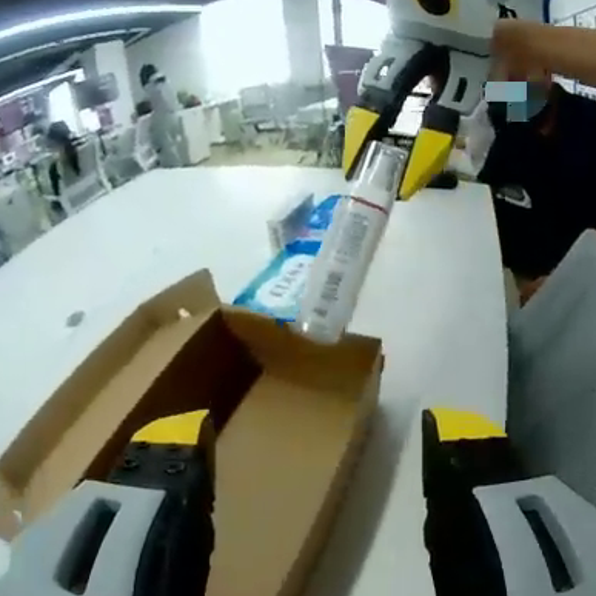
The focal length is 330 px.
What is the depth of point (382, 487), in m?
0.220
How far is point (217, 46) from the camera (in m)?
4.269
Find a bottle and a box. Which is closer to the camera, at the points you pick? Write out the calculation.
Bottle: at (336, 276), depth ≈ 17.2 cm
Box: at (293, 402), depth ≈ 29.7 cm
Compare the depths: 17.2 < 29.7
Closer to the camera: bottle
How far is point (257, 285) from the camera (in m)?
0.396
